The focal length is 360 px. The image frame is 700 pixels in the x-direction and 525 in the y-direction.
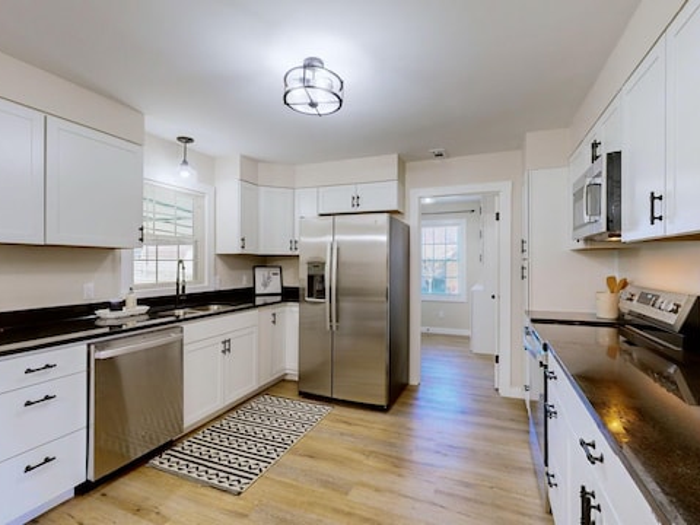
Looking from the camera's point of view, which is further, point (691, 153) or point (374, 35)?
point (374, 35)

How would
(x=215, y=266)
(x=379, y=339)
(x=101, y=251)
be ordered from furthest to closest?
(x=215, y=266) > (x=379, y=339) > (x=101, y=251)

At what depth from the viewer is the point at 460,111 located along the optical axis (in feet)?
8.81

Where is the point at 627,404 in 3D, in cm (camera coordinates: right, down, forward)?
(79, 40, 102)

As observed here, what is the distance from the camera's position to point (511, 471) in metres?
2.31

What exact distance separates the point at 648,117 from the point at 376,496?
2314mm

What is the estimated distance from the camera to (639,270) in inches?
92.3

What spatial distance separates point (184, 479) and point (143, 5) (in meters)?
2.57

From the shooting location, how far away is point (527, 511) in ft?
6.41

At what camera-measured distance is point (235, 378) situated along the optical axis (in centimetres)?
325

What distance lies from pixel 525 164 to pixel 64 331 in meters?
3.63

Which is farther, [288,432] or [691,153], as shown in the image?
[288,432]

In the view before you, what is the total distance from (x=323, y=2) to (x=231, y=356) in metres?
2.70

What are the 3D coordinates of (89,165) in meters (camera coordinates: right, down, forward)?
(-1.73, -0.64, 2.41)

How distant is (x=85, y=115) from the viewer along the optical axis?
239 centimetres

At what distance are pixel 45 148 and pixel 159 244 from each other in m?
1.30

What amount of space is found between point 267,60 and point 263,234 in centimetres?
225

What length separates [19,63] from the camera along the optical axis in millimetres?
2075

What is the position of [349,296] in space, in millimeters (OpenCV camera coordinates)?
(-6, 323, 3406)

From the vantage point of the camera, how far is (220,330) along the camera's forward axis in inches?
121

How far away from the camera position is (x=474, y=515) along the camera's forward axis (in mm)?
1930

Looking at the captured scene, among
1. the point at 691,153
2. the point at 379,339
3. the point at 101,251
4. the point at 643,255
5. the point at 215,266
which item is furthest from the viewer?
the point at 215,266

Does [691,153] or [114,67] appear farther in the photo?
[114,67]
